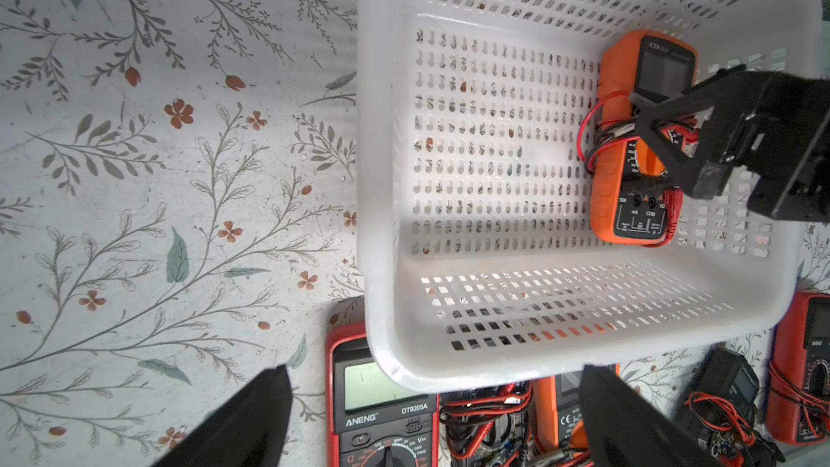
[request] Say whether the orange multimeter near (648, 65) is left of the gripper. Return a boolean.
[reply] false
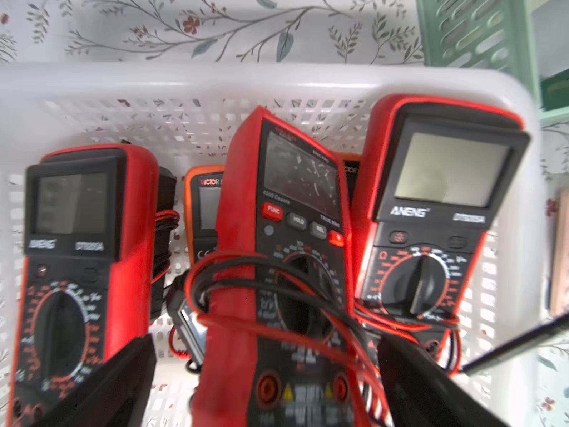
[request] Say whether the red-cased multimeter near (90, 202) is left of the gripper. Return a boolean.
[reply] true
